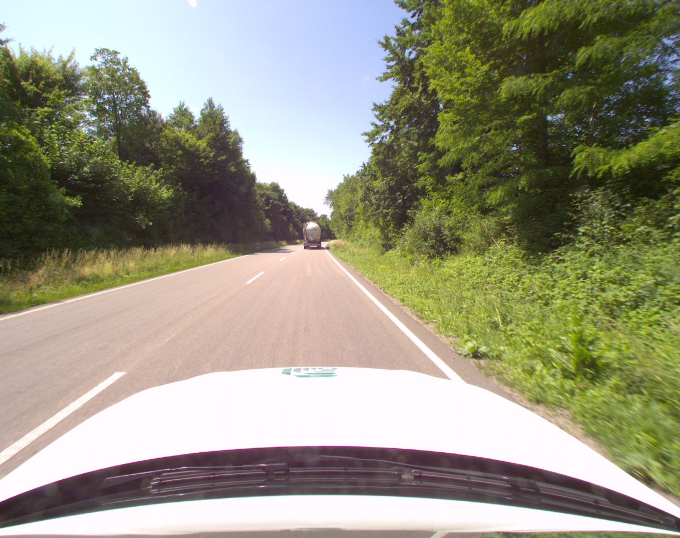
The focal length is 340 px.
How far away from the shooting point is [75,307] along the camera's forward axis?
7.24m

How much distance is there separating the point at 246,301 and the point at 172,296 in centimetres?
218

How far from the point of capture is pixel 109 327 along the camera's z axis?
18.9 feet

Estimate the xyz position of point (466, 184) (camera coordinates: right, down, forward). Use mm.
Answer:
(5748, -3889, 16396)

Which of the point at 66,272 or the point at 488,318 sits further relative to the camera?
the point at 66,272

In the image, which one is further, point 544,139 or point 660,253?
point 544,139

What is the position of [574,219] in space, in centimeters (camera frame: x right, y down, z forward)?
(608, -132, 966)

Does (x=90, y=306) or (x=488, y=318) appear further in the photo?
(x=90, y=306)

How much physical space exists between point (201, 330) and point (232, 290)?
15.1ft

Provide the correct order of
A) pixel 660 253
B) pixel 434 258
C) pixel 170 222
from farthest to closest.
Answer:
pixel 170 222, pixel 434 258, pixel 660 253

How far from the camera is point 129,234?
21.6 m

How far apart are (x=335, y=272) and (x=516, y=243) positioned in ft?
23.2

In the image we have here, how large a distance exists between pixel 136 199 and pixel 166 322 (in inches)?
770

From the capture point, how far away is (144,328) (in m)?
5.83

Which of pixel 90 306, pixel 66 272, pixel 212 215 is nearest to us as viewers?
pixel 90 306

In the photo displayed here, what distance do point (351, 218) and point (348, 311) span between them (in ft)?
151

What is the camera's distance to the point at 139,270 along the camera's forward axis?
46.5 ft

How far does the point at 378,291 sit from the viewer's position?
10.1 m

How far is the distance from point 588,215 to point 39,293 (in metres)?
14.4

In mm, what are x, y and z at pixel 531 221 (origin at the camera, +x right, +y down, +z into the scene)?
(5643, -1437, 10859)

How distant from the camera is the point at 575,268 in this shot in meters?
7.90

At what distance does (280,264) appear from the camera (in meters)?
20.3

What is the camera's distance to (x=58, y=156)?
16615mm
